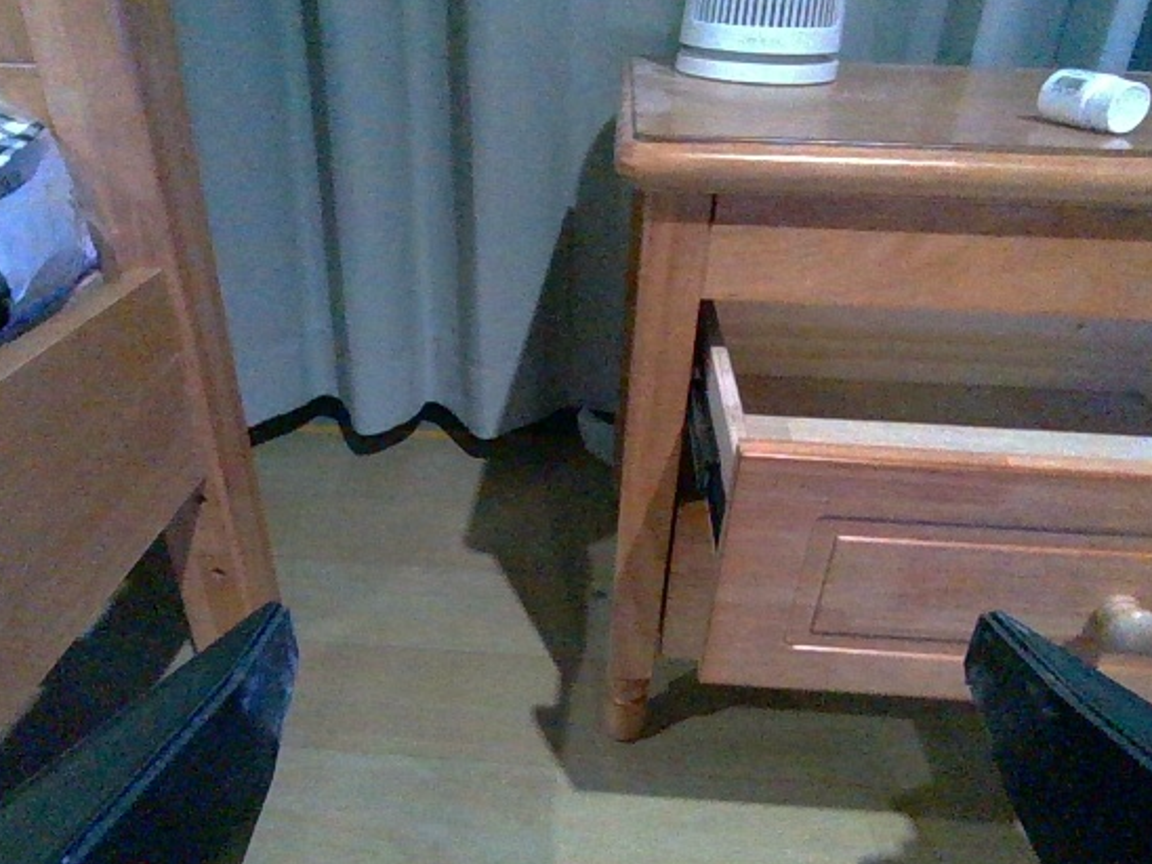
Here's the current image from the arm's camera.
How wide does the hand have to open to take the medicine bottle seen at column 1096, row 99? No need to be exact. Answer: 0.03 m
